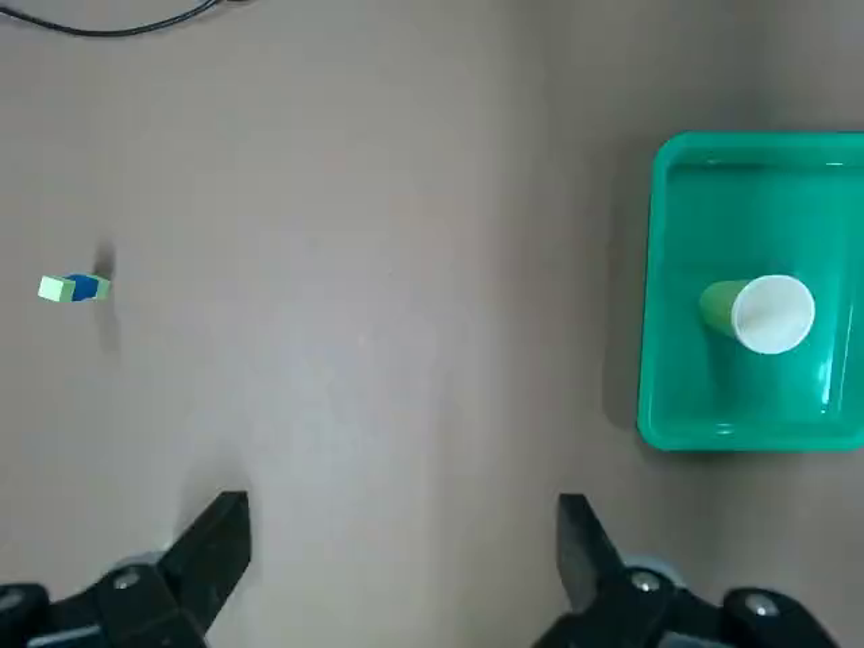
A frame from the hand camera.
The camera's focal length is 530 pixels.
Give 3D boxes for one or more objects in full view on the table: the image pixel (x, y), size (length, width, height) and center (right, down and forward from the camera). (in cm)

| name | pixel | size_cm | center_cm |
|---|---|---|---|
| blue and green block | [73, 288] | [2.7, 2.2, 7.7] | [-36.6, -3.8, 54.0] |

